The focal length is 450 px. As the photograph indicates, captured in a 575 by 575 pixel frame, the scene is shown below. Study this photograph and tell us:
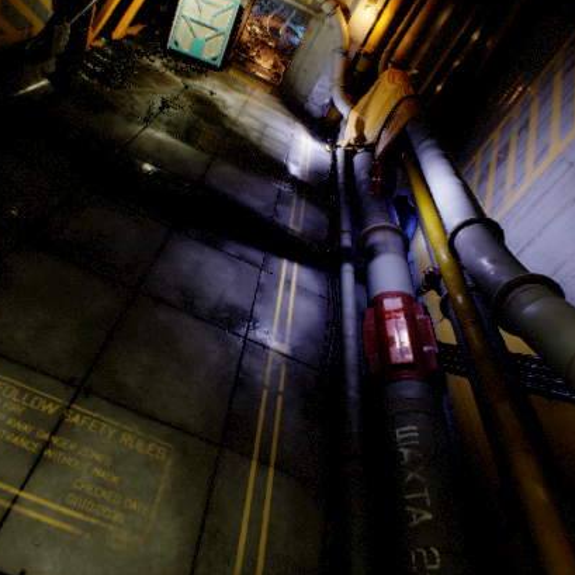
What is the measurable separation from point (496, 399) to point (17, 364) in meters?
4.42

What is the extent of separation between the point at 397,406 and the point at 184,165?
218 inches

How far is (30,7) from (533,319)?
27.0 feet

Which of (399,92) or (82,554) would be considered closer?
(82,554)

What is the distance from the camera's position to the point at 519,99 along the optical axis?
7.95 meters

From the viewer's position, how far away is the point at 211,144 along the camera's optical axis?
9277 mm

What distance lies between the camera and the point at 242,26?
13845 millimetres

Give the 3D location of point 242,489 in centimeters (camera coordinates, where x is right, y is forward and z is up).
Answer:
(-46, 452, -188)

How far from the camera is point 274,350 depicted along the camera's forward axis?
5.98 meters

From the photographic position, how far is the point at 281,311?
6.57 m

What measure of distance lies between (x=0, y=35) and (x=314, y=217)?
20.4 feet

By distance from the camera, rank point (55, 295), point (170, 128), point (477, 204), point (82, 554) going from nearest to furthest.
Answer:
1. point (82, 554)
2. point (55, 295)
3. point (477, 204)
4. point (170, 128)

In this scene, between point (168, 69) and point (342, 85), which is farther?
point (342, 85)

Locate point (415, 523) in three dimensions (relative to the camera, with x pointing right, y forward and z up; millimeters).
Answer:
(1113, 4474, -2074)

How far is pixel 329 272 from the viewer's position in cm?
779

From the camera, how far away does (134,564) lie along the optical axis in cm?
369

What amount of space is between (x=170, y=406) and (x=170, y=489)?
2.61ft

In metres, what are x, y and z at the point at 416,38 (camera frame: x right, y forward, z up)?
(3.48, 11.78, 6.79)

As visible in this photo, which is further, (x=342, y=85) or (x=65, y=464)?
(x=342, y=85)

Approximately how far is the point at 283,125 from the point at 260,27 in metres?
10.5

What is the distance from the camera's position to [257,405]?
17.3 feet

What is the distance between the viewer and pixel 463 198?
20.0 feet

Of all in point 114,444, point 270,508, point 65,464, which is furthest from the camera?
point 270,508
